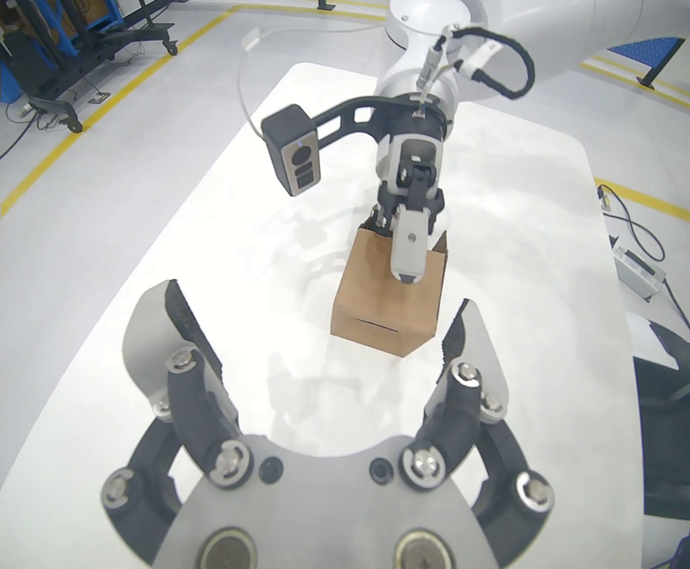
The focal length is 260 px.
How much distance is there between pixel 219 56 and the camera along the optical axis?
174.7 centimetres

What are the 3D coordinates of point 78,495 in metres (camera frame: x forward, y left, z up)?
(0.195, 0.215, -0.177)

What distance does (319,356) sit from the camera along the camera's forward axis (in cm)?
26.2

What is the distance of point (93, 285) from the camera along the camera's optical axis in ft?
3.136

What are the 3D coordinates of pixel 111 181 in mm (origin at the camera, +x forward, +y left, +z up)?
(1197, 1065, 527)

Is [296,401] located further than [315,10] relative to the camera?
No

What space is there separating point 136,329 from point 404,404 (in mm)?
234

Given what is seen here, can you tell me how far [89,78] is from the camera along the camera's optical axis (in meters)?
1.656

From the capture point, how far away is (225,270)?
0.299m

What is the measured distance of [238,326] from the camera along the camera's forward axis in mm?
271

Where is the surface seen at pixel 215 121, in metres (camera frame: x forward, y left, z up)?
(1.398, 0.634, 0.936)

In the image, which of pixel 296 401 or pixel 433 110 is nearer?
pixel 433 110

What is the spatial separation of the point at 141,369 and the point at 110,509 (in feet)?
0.119

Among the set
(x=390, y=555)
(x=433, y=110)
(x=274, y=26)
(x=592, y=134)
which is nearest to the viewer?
(x=390, y=555)

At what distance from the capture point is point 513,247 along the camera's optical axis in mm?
338

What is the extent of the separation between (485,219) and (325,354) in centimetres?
29.3

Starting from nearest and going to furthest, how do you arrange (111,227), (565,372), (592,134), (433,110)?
1. (433,110)
2. (565,372)
3. (111,227)
4. (592,134)

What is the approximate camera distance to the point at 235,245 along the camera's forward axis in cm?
31.5

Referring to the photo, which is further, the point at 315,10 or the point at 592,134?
the point at 315,10

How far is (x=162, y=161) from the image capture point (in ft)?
4.108

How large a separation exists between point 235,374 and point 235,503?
21.7 centimetres

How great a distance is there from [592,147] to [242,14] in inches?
115.46

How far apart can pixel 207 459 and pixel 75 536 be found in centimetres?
27.5
